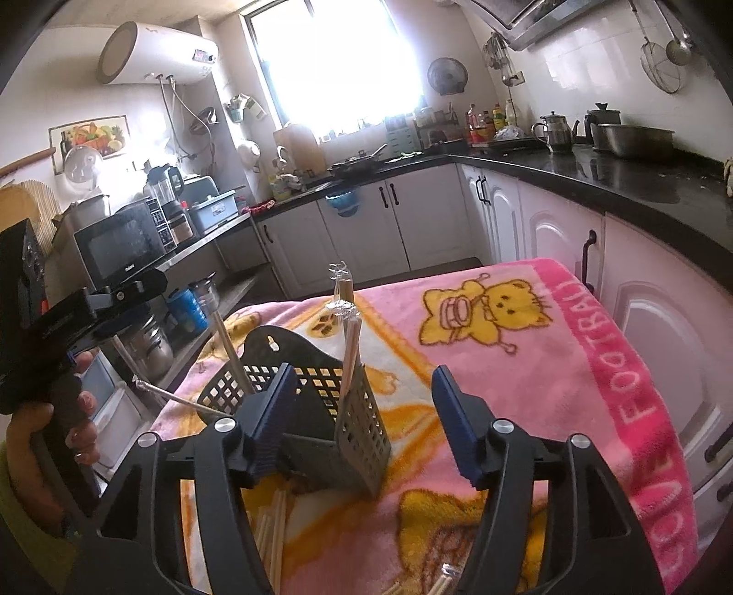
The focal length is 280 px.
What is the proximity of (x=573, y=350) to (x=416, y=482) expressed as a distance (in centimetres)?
25.1

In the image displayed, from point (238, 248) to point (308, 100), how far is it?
4.248 ft

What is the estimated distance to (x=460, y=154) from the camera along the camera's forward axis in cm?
120.6

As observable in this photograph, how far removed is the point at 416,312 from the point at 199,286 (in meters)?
1.163

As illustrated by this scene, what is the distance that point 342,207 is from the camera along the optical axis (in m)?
1.445

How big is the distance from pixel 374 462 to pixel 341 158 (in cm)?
208.2

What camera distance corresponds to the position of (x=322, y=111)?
180.7 centimetres

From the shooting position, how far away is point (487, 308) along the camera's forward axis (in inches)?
16.61

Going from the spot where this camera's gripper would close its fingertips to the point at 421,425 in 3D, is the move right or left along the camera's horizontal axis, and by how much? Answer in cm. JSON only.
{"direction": "right", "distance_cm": 6.2}

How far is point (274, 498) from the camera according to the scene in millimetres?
241

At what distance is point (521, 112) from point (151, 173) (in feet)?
6.679

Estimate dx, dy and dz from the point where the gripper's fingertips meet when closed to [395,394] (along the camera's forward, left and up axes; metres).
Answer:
(0.208, -0.038, -0.080)

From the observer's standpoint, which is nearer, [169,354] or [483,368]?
[483,368]

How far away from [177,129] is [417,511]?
2.207 m

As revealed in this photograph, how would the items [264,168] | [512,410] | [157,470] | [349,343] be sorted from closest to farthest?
[157,470] → [349,343] → [512,410] → [264,168]

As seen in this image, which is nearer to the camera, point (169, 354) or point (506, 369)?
point (506, 369)

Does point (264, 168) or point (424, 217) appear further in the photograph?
point (264, 168)

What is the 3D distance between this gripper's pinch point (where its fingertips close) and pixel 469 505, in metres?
0.171

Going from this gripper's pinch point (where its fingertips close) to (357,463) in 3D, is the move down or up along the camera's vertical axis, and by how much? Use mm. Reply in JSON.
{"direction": "down", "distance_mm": 92}

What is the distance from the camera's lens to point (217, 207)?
1372mm

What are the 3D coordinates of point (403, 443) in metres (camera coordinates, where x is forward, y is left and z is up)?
(0.271, -0.043, -0.152)

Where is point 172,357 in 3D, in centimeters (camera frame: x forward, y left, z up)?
(91.5, 75.8, -22.2)

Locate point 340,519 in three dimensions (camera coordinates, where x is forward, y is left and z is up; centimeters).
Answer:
(20.9, 2.3, -20.9)

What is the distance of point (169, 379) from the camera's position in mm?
847

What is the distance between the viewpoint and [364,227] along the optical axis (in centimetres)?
159.4

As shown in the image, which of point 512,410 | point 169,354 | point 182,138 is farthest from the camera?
point 182,138

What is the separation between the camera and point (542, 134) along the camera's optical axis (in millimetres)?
699
